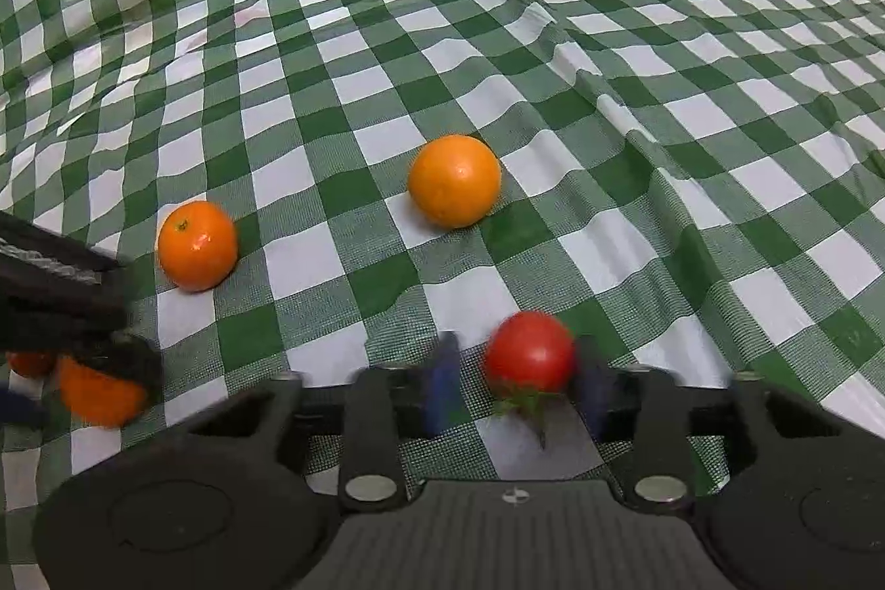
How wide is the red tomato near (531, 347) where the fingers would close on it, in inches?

about 1.0 inches

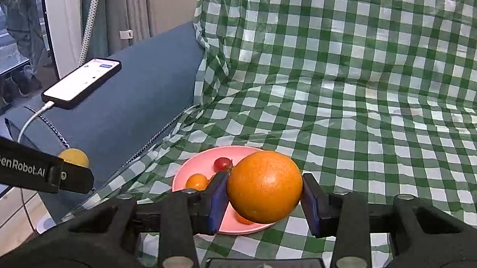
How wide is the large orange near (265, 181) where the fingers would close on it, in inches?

about 1.3 inches

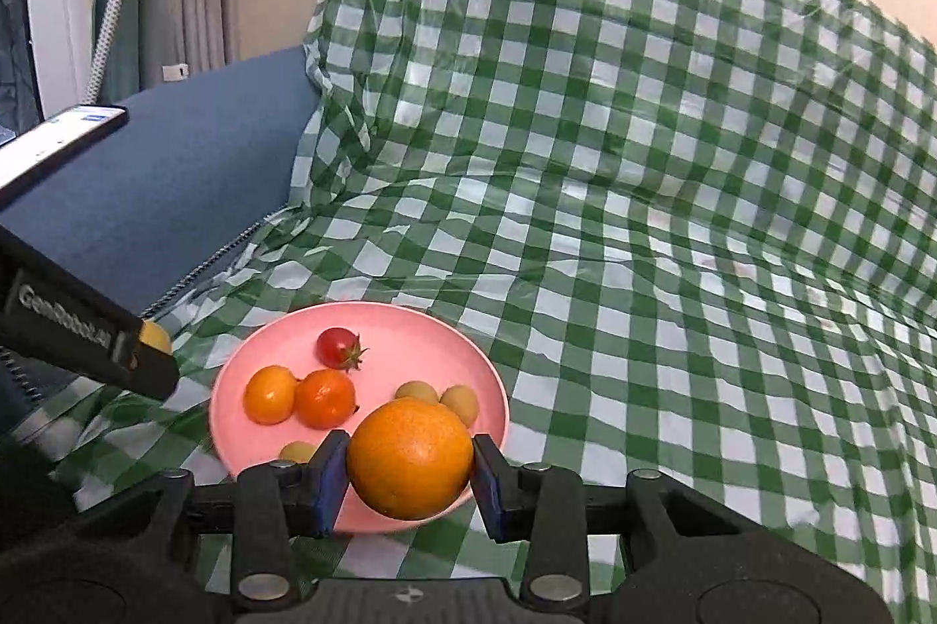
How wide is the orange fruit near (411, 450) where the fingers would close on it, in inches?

about 1.3 inches

